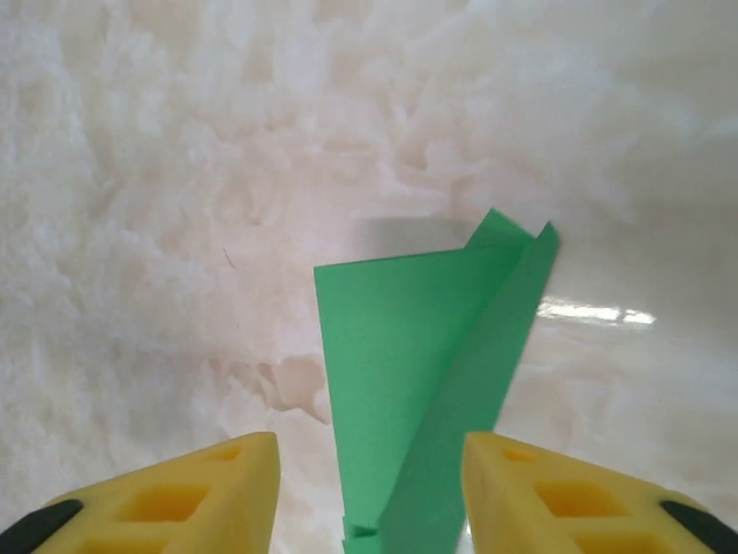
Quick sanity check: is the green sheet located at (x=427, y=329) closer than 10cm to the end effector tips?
Yes
